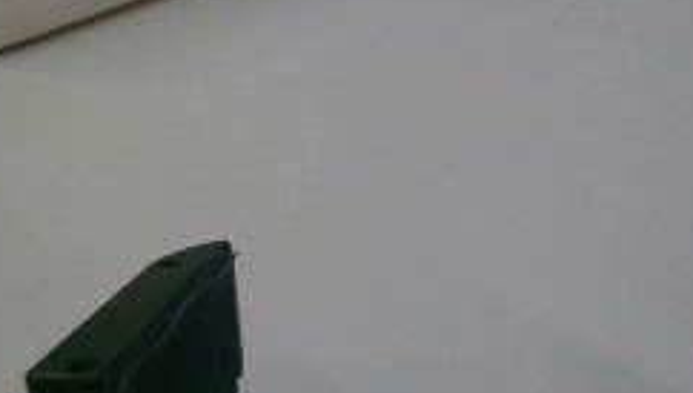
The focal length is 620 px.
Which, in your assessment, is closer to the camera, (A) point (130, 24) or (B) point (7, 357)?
(B) point (7, 357)

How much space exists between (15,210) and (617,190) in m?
0.215

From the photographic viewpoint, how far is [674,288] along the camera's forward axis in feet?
0.572

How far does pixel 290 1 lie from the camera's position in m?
0.379

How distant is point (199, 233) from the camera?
218mm

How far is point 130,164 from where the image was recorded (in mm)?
255

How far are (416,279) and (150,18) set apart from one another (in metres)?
0.259

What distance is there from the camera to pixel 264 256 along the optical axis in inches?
8.06

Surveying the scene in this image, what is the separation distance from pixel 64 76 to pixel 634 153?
266mm

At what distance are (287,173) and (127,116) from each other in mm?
90

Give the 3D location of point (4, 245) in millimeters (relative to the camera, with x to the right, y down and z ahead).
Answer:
(-113, 17, 223)

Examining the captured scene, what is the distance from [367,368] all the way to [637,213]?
0.108 meters

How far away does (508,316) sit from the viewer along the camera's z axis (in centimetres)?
17.3

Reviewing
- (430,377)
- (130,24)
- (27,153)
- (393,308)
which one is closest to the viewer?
(430,377)

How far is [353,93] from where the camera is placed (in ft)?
0.936

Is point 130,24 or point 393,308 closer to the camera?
point 393,308

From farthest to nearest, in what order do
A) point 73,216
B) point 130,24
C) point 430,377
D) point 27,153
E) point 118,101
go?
point 130,24, point 118,101, point 27,153, point 73,216, point 430,377

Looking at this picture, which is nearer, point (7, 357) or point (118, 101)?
point (7, 357)

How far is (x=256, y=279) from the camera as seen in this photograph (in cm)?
19.7

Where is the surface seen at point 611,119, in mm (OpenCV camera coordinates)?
(110, -32, 250)

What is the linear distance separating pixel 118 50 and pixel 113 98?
5.3 cm

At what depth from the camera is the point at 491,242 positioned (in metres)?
0.199

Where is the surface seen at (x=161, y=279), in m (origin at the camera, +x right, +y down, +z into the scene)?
(-0.024, 0.011, 0.086)
